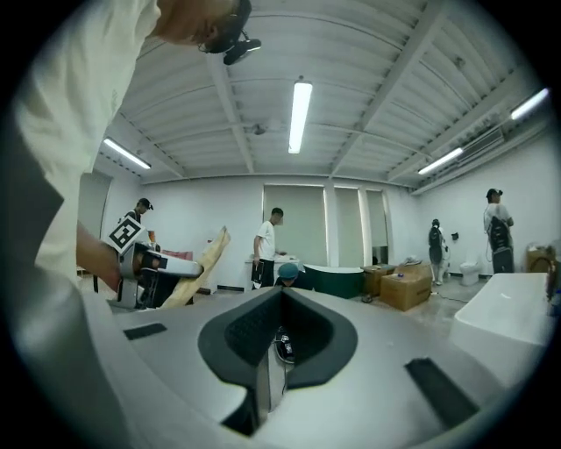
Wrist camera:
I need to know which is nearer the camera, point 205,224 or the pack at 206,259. pack at 206,259
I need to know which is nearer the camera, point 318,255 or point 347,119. point 347,119
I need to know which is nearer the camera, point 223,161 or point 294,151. point 294,151
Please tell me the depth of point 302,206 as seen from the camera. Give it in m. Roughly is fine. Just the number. 3.4
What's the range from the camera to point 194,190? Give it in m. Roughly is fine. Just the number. 3.3
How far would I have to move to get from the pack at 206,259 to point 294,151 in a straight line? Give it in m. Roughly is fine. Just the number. 2.3
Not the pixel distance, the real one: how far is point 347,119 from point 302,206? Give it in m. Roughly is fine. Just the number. 2.2
